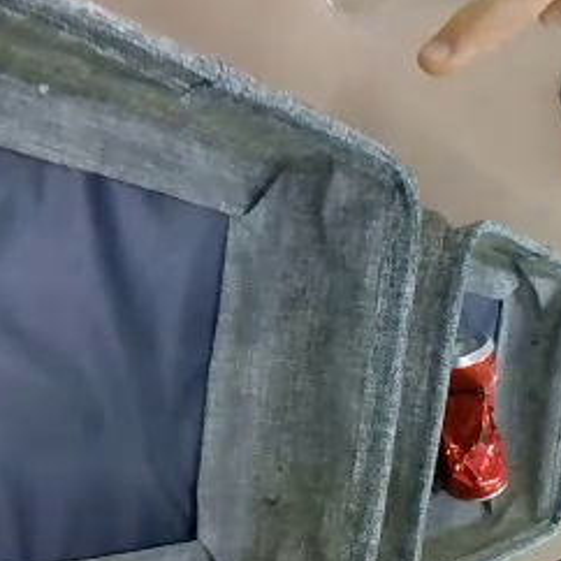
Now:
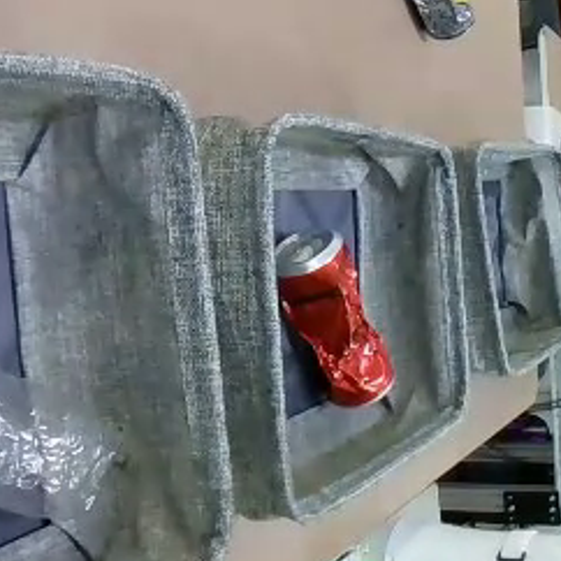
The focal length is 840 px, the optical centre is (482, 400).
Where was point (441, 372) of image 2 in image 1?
[546, 485]
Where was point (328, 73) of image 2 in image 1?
[499, 186]
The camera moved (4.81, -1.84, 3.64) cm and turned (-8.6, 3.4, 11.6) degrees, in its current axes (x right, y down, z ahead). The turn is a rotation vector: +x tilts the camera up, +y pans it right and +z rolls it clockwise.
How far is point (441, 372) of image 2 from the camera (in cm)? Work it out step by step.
Same point in image 1: (546, 485)
Lens distortion: small
With the camera's turn undone = (546, 485) rotated by (8.6, -3.4, -11.6) degrees = (499, 350)
Disparity in x = 499 - 441 = 58 px
Pixels from centre = 499 - 482 = 17 px
Depth = (focal length × move right - pixels from centre × move ahead) / disparity = (840 × 4.81 - 17 × 3.64) / 58 = (4040.4 - 61.88) / 58 = 3978.52 / 58 = 68.6 cm
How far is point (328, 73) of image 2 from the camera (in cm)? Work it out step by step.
Same point in image 1: (499, 186)
Lens distortion: too large to triangulate
Depth by eye ≈ 60.4 cm
